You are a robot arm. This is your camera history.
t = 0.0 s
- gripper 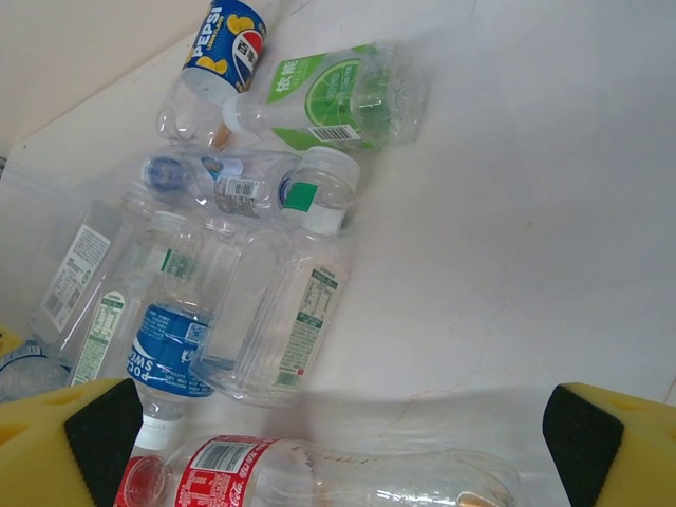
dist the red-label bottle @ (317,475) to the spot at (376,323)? 9.0 cm
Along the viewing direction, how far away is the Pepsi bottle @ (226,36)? 36.4 cm
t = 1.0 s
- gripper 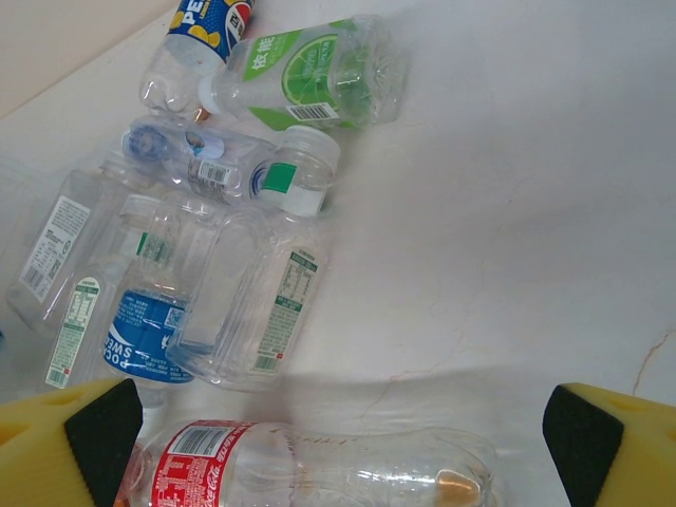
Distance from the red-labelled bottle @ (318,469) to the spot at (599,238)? 19.2 cm
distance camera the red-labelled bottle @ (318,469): 23.2 cm
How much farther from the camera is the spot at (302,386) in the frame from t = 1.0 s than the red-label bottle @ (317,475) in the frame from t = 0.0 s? 3.9 cm
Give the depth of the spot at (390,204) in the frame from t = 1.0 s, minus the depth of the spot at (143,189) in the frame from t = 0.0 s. -10.5 cm
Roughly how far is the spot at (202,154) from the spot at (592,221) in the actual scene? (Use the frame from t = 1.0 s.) 24.5 cm
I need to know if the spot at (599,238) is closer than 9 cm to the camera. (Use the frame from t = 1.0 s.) nope
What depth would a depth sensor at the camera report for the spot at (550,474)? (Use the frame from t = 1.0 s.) 18.1 cm
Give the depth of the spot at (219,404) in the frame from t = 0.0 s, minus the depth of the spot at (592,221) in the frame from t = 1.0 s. 9.2 cm
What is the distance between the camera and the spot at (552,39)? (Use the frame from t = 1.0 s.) 24.4 cm
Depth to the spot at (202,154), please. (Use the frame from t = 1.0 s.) 29.3 cm
